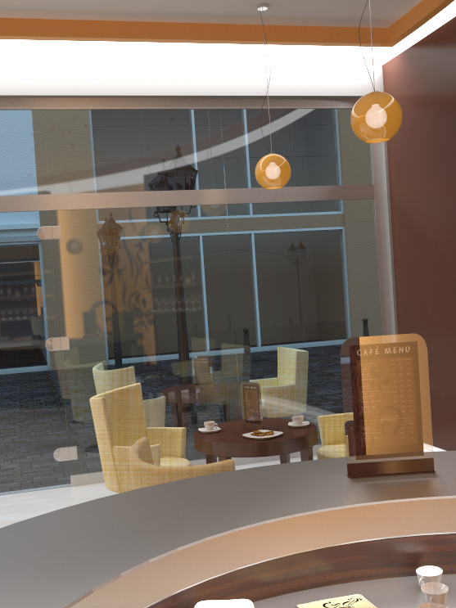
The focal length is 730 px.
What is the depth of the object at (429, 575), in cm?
199.6
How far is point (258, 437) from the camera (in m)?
4.896
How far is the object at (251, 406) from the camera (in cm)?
518.6
